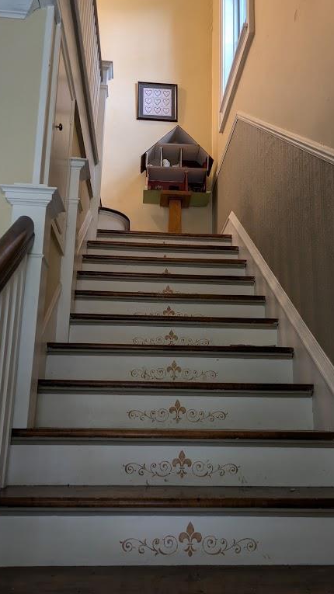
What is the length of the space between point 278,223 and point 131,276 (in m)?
0.84

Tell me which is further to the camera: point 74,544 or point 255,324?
point 255,324

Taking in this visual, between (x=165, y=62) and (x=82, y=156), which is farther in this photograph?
(x=165, y=62)

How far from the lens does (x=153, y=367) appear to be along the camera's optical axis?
1930 mm

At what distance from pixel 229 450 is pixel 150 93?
4.69 metres

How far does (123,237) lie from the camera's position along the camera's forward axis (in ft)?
11.3

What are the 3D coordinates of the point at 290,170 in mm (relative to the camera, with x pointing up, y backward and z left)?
(597, -2237, -581)

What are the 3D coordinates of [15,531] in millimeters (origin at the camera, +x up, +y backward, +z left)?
(-596, -1194, 384)

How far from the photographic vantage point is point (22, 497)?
3.97 feet

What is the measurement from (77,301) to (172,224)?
2.43 meters

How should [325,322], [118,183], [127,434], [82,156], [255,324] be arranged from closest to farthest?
1. [127,434]
2. [325,322]
3. [255,324]
4. [82,156]
5. [118,183]

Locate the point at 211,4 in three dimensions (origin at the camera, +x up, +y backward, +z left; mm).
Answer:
(3402, -5555, -520)

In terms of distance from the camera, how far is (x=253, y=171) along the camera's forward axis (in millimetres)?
3007

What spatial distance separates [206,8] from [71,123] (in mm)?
4261

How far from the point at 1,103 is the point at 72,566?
1.51 meters

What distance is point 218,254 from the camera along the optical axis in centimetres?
319

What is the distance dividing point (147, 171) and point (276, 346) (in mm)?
3099

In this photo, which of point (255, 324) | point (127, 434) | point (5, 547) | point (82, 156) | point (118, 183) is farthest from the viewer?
point (118, 183)

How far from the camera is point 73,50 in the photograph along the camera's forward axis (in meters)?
2.30

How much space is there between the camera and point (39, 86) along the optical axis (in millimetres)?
1712

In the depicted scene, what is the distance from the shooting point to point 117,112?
17.2ft

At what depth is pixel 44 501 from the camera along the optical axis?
1208 mm

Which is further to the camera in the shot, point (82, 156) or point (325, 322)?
point (82, 156)
